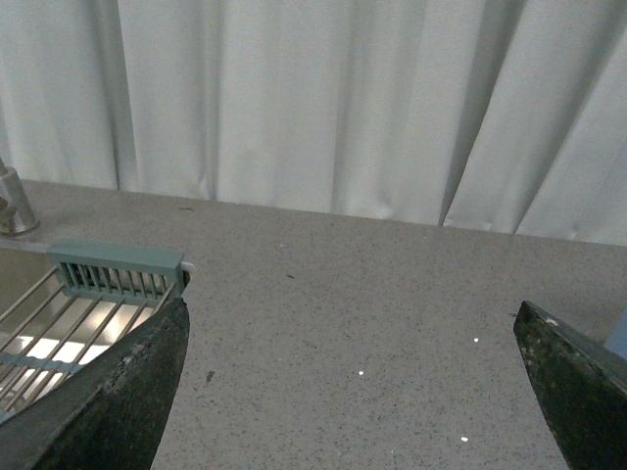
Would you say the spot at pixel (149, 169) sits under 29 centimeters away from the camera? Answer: no
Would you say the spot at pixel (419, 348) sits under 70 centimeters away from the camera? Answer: yes
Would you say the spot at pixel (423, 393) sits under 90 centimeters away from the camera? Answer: yes
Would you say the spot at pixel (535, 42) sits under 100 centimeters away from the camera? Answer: yes
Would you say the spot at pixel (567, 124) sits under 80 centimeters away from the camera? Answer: yes
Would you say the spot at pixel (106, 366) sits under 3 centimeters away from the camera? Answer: no
